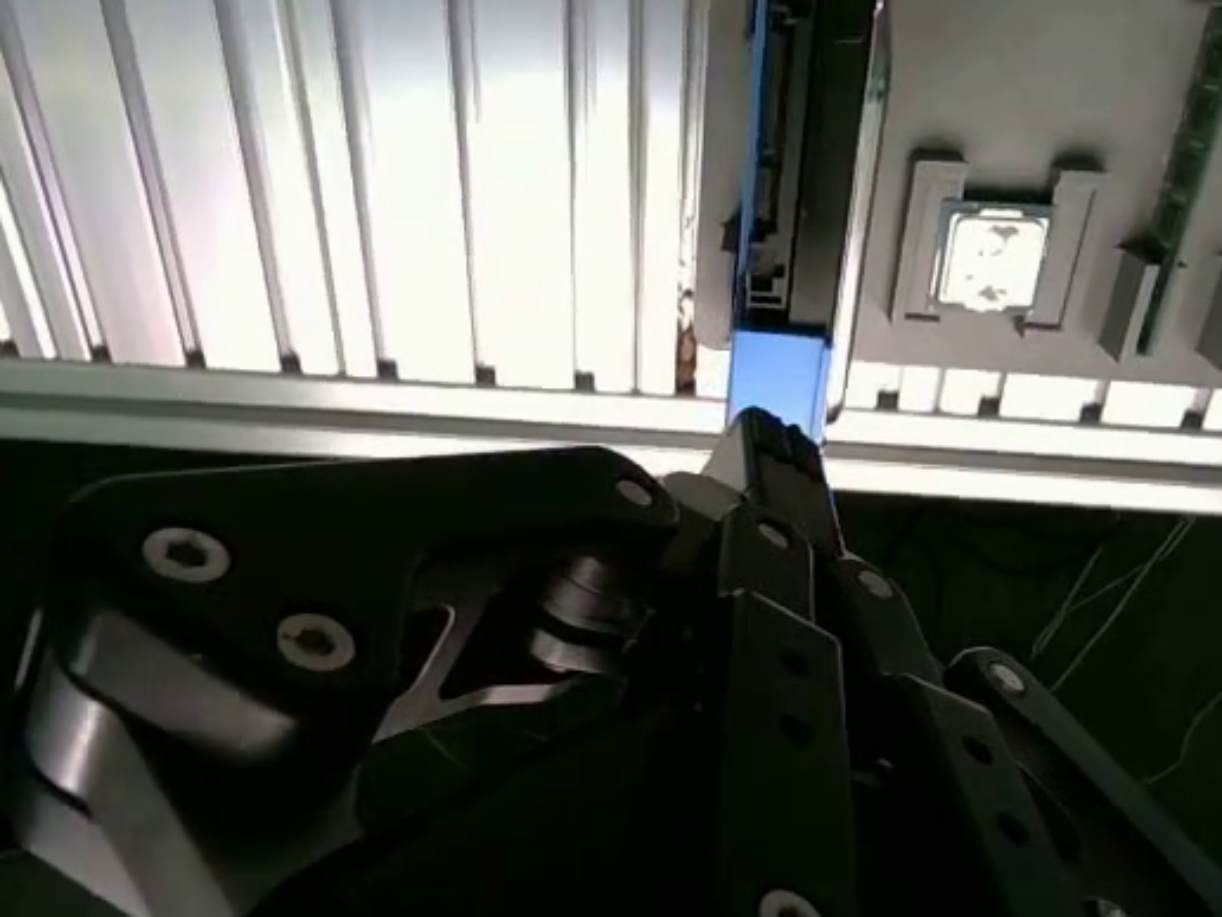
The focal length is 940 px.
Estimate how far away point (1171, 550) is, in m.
1.336
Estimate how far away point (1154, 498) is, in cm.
37.8
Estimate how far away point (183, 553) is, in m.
0.075
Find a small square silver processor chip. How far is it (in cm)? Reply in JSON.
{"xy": [991, 245], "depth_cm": 31.3}
